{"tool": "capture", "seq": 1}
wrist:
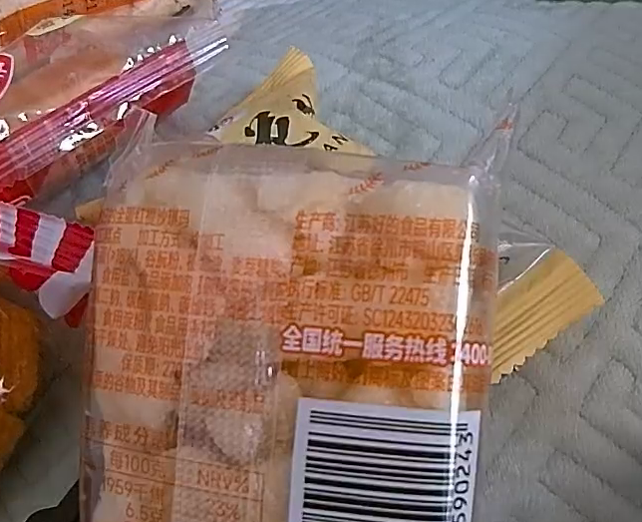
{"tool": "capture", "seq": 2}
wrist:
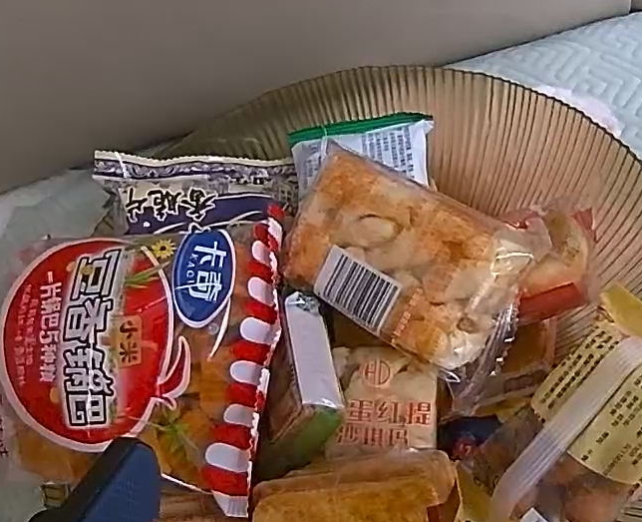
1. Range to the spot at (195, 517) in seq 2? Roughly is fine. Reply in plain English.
Looks like 185 millimeters.
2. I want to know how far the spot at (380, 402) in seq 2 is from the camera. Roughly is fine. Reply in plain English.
That's 198 millimeters.
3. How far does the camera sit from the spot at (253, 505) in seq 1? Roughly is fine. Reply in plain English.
Estimated at 68 millimeters.
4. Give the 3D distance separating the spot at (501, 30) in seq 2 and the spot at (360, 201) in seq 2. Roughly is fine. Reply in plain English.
Estimated: 181 millimeters.
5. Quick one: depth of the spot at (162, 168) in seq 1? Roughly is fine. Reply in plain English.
Roughly 77 millimeters from the viewpoint.
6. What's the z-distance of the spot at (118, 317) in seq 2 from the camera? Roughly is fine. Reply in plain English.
It's roughly 188 millimeters from the lens.
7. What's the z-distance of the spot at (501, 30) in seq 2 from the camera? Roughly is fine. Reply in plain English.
The spot at (501, 30) in seq 2 sits about 325 millimeters away.
